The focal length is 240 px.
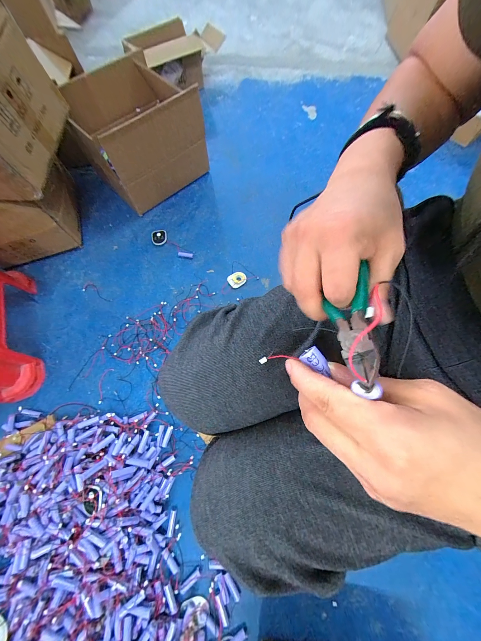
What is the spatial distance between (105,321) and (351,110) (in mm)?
1367

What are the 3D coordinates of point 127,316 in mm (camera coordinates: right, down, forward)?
(-348, -14, 739)

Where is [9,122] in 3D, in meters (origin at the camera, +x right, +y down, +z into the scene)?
(-0.477, -0.409, 0.496)

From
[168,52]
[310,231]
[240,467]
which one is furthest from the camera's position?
[168,52]

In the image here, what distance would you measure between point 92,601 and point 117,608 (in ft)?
0.162

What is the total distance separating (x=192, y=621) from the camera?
0.485 meters

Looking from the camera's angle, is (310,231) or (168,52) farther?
(168,52)

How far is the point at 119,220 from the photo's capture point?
872 mm

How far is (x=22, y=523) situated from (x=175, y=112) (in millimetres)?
1084

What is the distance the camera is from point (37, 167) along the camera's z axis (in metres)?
0.556

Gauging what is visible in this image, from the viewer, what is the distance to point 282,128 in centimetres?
104.1

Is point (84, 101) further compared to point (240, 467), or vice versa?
point (84, 101)

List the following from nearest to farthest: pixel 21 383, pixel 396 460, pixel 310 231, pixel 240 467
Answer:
pixel 396 460 < pixel 310 231 < pixel 240 467 < pixel 21 383

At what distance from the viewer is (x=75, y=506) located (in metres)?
0.512

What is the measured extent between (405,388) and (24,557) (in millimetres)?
766

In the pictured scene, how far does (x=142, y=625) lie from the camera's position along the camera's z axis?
47.3cm

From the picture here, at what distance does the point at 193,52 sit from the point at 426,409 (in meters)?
1.488

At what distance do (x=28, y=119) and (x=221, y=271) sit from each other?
22.12 inches

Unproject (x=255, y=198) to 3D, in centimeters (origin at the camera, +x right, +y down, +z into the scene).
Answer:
(5.8, -46.3, 91.4)

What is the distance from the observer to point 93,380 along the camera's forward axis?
67.4 cm

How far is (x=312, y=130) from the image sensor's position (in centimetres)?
105.2

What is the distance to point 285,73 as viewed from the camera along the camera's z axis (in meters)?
1.220

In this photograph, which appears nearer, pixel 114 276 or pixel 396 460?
pixel 396 460
